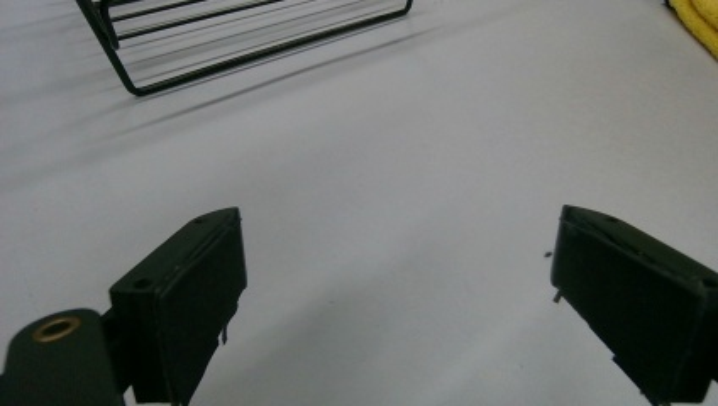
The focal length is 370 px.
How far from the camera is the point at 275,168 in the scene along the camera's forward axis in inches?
6.87

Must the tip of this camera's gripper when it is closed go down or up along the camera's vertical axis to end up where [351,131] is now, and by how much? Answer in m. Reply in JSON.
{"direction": "up", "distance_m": 0.044}

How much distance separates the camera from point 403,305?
13.9 cm

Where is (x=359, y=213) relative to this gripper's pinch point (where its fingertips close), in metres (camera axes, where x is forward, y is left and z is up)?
(0.049, 0.010, 0.001)

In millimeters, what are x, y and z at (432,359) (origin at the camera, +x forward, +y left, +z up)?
(127, -26, -55)

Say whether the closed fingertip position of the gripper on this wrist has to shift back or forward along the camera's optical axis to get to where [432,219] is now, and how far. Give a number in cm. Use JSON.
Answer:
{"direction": "forward", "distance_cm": 5.1}

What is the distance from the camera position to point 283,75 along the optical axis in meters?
0.218

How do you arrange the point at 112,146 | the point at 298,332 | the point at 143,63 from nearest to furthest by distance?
the point at 298,332 < the point at 112,146 < the point at 143,63

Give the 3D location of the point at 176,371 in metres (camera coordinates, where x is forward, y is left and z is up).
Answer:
(0.065, 0.032, -0.030)

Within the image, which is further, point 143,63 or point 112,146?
point 143,63

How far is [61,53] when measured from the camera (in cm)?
21.5

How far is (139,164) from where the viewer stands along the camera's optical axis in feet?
0.556

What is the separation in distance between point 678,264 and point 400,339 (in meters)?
0.087

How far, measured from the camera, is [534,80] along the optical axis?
0.767 ft

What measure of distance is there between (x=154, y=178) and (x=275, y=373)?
103mm

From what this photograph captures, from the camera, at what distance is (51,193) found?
15.6cm

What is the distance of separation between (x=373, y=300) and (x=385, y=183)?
0.058 meters

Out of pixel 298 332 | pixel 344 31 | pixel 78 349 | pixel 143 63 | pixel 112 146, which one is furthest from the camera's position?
pixel 344 31

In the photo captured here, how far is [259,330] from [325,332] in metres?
0.023

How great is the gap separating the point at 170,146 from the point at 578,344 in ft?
0.640

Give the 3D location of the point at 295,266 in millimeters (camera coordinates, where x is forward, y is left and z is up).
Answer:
(145, 25, -25)

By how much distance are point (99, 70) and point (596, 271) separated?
0.255m

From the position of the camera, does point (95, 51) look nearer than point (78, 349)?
No

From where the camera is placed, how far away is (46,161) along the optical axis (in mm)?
166

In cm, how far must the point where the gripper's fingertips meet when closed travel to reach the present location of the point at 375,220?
4.8

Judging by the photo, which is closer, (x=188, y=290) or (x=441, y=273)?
(x=188, y=290)

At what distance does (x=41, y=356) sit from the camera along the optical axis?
0.054m
